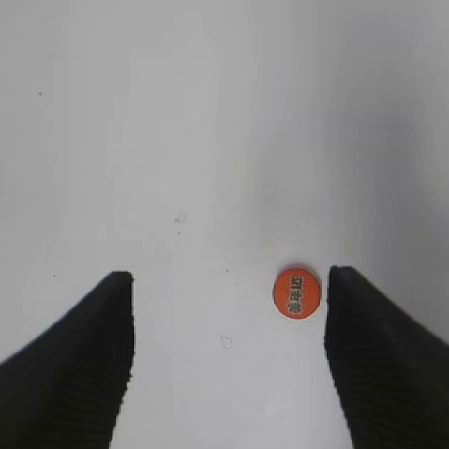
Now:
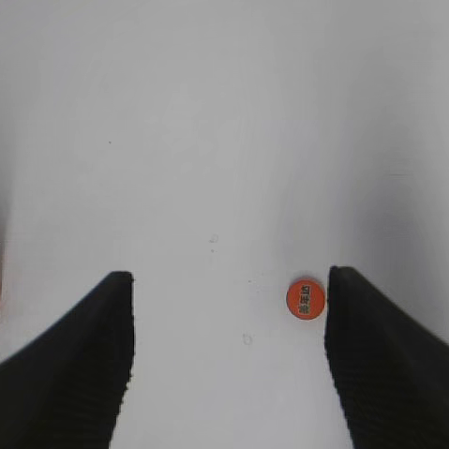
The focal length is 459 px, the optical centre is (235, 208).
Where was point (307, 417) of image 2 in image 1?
[302, 433]
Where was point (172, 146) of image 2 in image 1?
[119, 99]
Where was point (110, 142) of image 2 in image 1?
[41, 96]
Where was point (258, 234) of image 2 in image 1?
[235, 212]
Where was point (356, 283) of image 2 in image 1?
on the gripper
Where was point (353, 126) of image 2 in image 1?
[356, 62]
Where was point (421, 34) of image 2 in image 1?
out of view
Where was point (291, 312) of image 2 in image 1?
[278, 310]
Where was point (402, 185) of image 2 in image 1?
[421, 141]
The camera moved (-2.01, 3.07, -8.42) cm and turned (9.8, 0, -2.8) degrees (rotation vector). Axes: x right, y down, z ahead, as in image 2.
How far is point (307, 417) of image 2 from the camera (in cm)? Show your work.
Match in image 1: (302, 433)
Lens distortion: small
With the camera's turn undone = (302, 433) rotated by (-9.8, 0, 2.8) degrees = (295, 544)
Parallax in y = 544 - 417 = 127 px
Pixels from centre = 544 - 208 = 336 px
Depth = (focal length × move down - pixels from centre × move ahead) / parallax = (459 × 3.07 - 336 × (-8.42)) / 127 = (1409.13 - (-2829.12)) / 127 = 4238.25 / 127 = 33.4 cm
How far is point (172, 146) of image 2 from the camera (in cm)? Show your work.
Match in image 1: (119, 99)
Lens distortion: small
With the camera's turn undone = (119, 99) rotated by (-9.8, 0, 2.8) degrees = (125, 174)
Parallax in x = 125 - 172 = -47 px
Pixels from centre = 125 - 235 = -110 px
Depth = (focal length × move right - pixels from centre × move ahead) / parallax = (459 × (-2.01) - (-110) × (-8.42)) / (-47) = (-922.59 - 926.2) / (-47) = -1848.79 / (-47) = 39.3 cm
